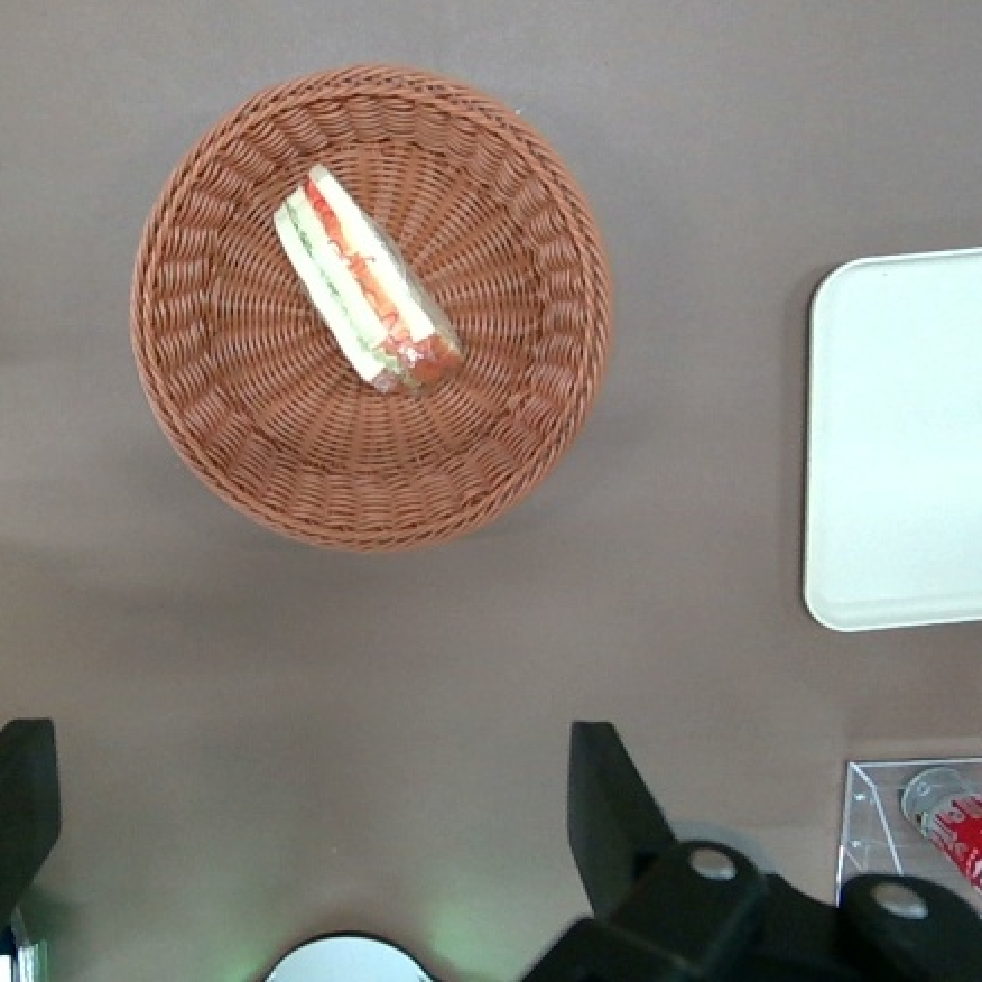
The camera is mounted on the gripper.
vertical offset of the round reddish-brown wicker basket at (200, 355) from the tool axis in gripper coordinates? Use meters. up by 0.049 meters
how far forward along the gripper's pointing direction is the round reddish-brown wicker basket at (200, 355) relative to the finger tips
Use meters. 0.422 meters
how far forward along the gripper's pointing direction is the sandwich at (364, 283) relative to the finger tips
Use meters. 0.332 meters
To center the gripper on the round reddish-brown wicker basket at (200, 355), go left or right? left
